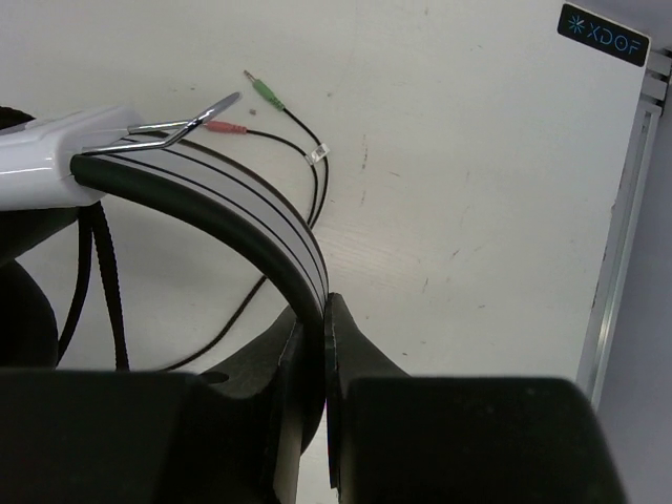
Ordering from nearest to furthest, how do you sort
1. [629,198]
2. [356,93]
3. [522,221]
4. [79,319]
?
[79,319], [356,93], [522,221], [629,198]

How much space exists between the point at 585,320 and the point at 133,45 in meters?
0.517

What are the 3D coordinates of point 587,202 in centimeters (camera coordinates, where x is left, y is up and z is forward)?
(-26.7, 6.0, 43.3)

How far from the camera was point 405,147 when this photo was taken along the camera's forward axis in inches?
15.79

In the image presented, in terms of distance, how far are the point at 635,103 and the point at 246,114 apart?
16.42 inches

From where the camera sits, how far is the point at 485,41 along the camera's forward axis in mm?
415

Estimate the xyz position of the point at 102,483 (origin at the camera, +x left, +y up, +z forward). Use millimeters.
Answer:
(16, -16, 29)

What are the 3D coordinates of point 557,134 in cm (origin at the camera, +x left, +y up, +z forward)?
(-23.2, 12.9, 42.8)

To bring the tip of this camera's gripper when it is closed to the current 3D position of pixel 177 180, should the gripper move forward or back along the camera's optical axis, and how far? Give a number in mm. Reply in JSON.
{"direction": "back", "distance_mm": 58}

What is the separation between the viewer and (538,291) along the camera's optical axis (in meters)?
0.423

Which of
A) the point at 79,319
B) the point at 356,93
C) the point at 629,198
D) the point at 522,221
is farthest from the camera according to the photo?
the point at 629,198

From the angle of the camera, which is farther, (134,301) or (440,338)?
(440,338)

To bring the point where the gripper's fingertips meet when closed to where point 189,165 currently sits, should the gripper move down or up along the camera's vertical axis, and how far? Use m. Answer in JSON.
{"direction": "up", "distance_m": 0.039}

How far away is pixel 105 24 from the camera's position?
35.8 centimetres

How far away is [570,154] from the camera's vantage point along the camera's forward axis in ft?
1.411

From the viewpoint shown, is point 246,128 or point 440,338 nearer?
point 246,128

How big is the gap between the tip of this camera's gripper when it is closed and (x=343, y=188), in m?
0.256

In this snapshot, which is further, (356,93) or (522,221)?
(522,221)

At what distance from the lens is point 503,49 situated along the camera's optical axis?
418 mm

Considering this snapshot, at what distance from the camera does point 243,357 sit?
0.088 metres

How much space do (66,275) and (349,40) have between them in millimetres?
335

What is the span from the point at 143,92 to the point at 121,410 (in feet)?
1.306

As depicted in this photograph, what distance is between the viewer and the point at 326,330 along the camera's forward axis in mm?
107

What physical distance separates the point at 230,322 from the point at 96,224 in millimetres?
232

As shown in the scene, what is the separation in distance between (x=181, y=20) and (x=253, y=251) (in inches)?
14.37

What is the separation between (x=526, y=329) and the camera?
0.421 metres

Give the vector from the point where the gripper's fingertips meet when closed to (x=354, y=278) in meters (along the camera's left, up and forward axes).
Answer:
(-0.023, -0.003, 0.243)
